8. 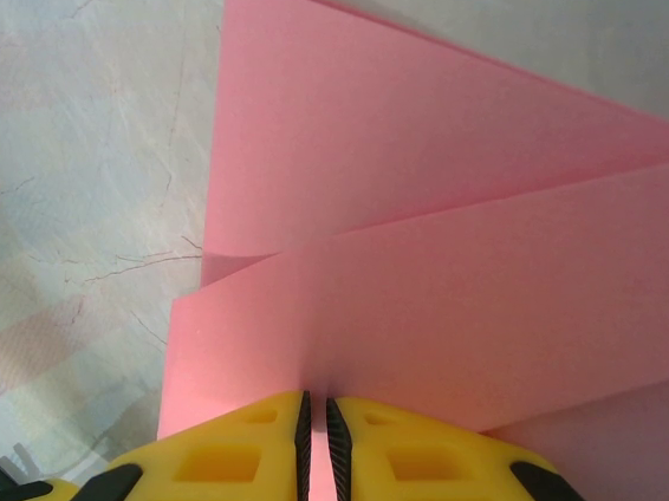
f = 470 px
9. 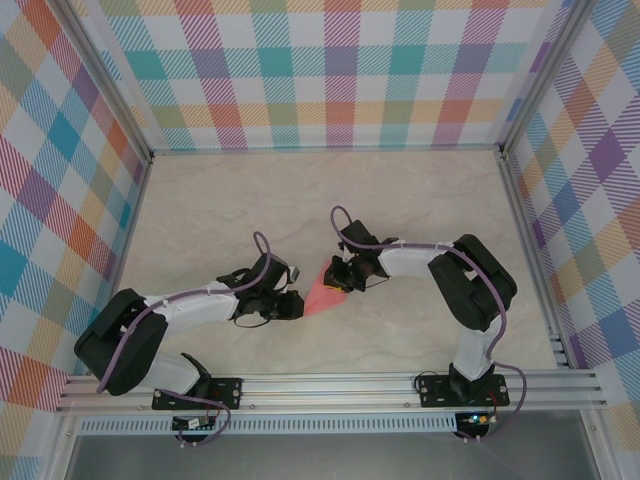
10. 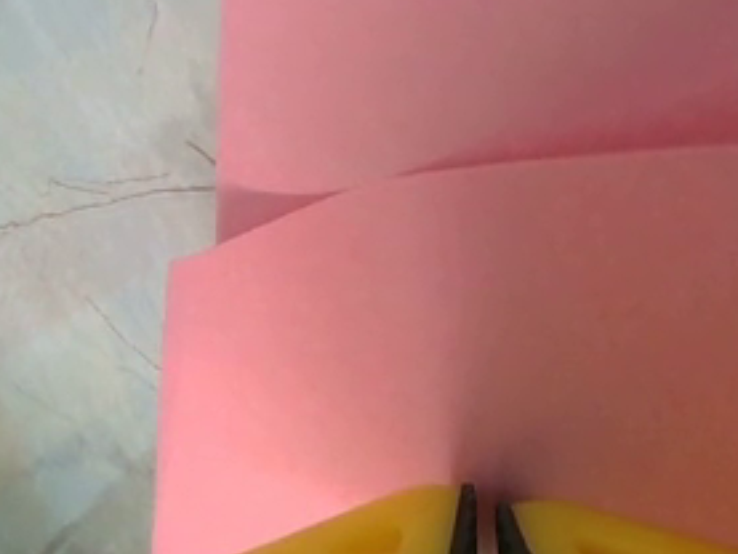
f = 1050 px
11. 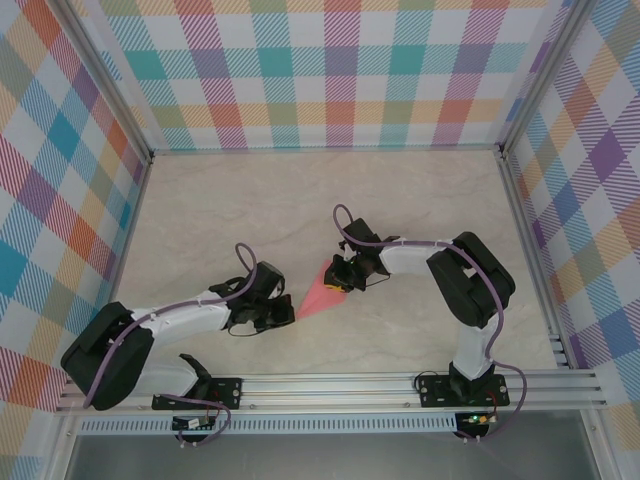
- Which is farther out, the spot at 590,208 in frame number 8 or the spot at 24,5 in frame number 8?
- the spot at 24,5 in frame number 8
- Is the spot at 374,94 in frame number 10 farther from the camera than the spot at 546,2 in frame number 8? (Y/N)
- Y
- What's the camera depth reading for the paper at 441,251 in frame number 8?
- 6.4 centimetres
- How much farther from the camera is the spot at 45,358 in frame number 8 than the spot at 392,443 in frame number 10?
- 9.3 centimetres
